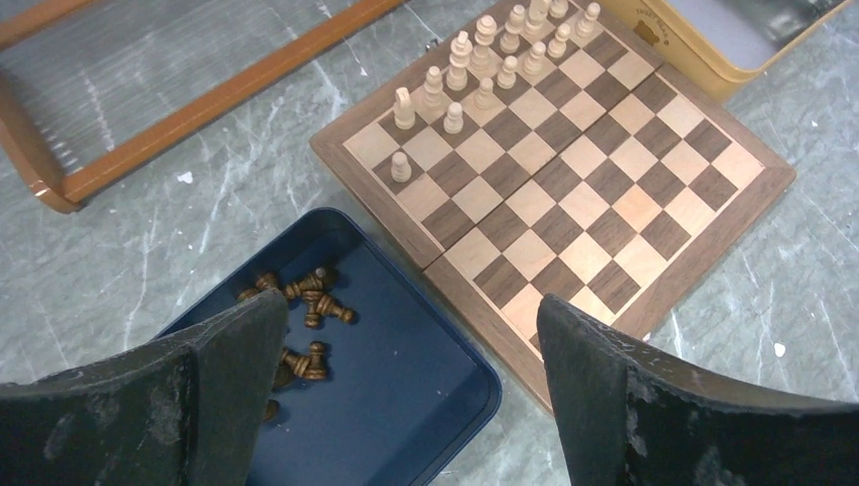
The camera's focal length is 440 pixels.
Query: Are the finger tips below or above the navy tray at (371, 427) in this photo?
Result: above
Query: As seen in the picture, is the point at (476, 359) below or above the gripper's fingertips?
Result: below
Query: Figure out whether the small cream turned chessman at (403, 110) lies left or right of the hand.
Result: left
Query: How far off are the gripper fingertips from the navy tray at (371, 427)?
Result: roughly 20.8 cm
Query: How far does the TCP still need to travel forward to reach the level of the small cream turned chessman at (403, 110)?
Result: roughly 21.3 cm
